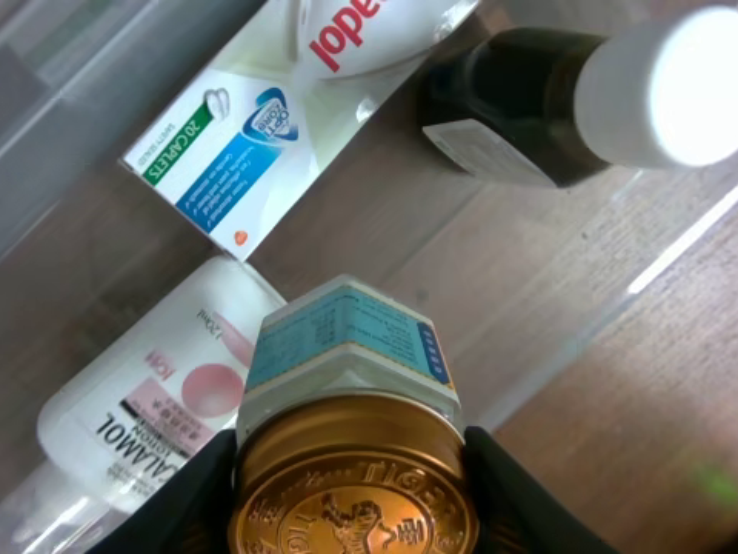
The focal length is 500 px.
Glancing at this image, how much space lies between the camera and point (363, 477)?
7.1cm

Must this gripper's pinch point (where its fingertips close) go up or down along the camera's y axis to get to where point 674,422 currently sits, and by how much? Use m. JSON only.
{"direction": "down", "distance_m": 0.043}

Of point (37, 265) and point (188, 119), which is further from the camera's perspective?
point (37, 265)

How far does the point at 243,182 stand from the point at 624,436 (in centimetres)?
23.1

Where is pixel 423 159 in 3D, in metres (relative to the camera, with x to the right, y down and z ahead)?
(0.023, -0.049, 0.210)

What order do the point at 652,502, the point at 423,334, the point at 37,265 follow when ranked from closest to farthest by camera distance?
the point at 423,334
the point at 37,265
the point at 652,502

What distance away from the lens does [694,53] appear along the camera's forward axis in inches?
3.78

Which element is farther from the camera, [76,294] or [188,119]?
[76,294]

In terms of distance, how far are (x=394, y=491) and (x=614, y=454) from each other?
0.781 feet

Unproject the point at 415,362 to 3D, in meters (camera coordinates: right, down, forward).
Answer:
(0.009, 0.016, 0.093)

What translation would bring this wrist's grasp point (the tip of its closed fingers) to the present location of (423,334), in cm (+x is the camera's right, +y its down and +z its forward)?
(1.5, -2.2, 1.1)

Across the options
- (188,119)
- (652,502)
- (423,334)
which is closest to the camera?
(423,334)

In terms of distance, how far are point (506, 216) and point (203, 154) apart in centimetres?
13.0

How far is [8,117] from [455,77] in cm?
16.0

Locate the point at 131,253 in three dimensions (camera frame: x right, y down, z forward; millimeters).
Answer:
(-94, -9, 196)

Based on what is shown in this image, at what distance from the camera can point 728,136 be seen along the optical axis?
0.326 ft

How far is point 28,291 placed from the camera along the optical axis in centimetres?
19.2

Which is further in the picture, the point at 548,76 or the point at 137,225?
the point at 137,225

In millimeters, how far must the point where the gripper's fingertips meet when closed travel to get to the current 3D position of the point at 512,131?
96

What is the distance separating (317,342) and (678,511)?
11.37 inches

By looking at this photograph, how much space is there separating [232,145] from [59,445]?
0.402 feet

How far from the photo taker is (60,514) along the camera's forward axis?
18.4 cm

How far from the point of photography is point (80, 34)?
6.92 inches

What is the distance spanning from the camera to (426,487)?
0.072m

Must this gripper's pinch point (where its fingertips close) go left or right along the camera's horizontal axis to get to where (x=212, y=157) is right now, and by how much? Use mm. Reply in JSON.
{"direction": "left", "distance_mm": 49}

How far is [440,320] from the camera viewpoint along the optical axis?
8.98 inches

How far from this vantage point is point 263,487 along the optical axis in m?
0.071
